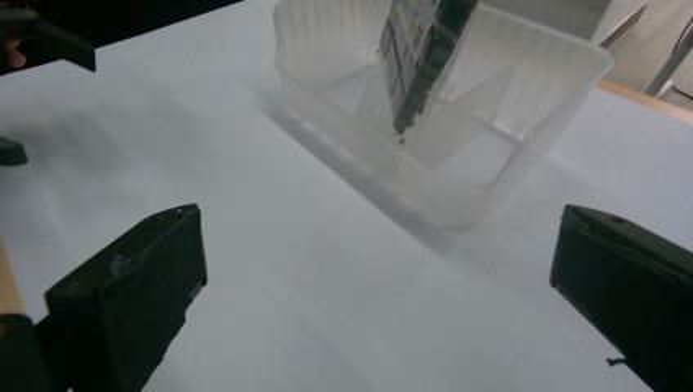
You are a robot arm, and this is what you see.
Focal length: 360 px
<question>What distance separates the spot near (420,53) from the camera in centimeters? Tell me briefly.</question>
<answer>23.9cm from the camera.</answer>
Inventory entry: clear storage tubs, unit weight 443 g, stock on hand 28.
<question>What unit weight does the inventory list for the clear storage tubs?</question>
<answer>The listed unit weight is 443 g.</answer>
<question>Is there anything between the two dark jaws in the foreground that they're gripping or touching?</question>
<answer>No, nothing</answer>
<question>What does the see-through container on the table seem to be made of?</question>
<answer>It seems to be made of translucent plastic.</answer>
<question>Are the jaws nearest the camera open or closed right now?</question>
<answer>They are open</answer>
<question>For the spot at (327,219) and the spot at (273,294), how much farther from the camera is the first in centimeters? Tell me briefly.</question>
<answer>Looks like 3.7cm.</answer>
